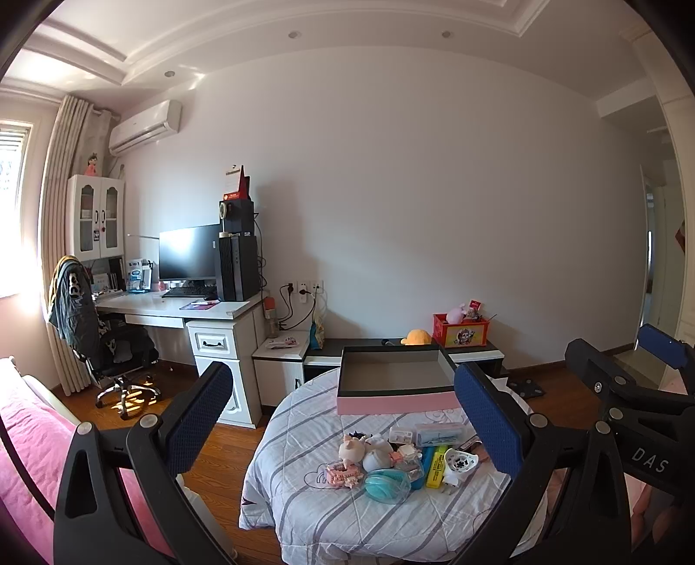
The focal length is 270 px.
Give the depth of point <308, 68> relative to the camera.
152.0 centimetres.
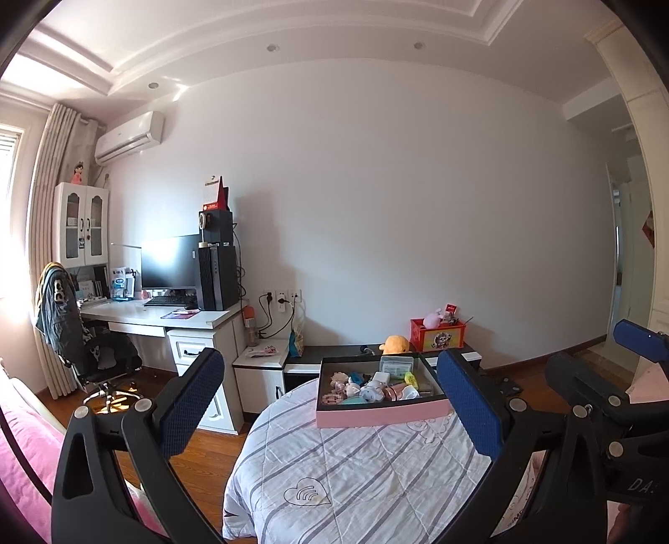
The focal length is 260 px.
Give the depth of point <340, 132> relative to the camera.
161.1 centimetres.
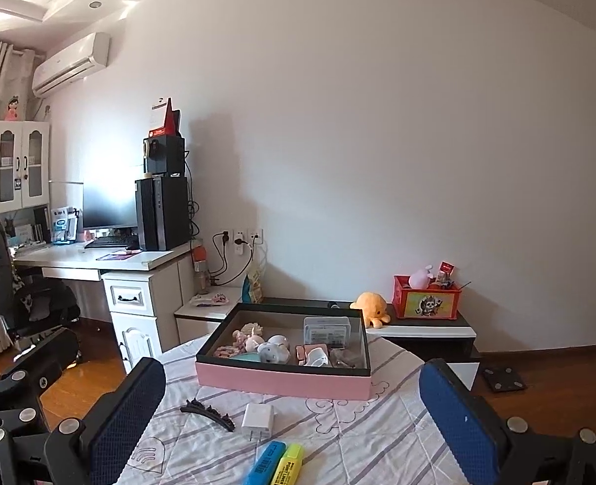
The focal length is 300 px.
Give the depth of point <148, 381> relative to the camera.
8.8 centimetres.
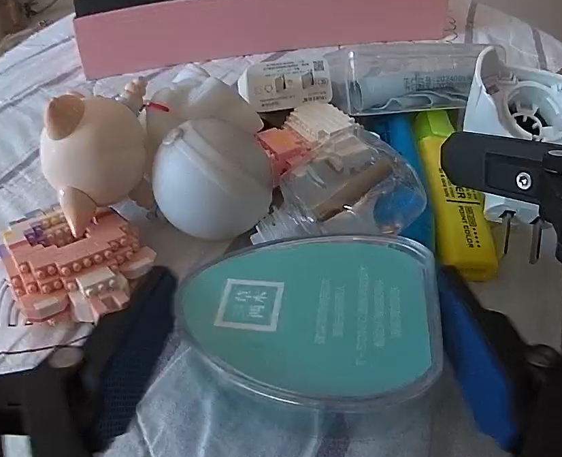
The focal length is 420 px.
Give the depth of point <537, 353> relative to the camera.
7.5 centimetres.
